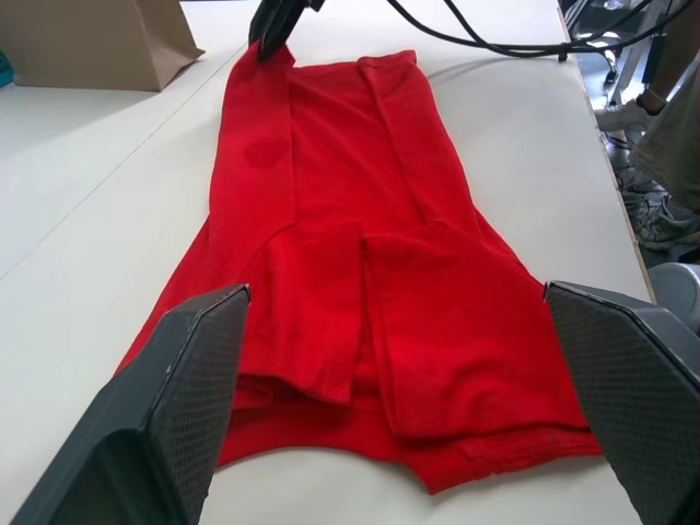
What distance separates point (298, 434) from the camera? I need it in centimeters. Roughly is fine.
In this image, the depth of point (298, 434) is roughly 18 cm.
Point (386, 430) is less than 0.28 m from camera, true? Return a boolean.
True
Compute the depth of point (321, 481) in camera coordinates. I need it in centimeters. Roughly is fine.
Looking through the camera, point (321, 481) is about 18 cm away.
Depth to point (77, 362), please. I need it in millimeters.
The z-distance from the camera to point (77, 362) is 224 mm.
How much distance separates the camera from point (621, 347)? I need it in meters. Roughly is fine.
Relative to the camera, point (621, 347) sits at a depth of 0.07 m.
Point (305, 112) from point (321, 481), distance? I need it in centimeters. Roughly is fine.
The estimated distance from point (321, 481) to point (305, 112) is 29 cm.
